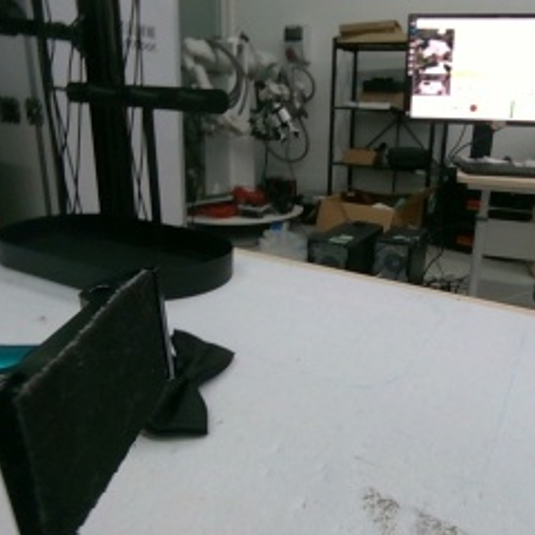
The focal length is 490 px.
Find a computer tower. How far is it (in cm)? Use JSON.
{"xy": [339, 248], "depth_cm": 179.0}
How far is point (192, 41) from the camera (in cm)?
291.2
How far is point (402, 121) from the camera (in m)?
3.547
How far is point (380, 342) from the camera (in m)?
0.397
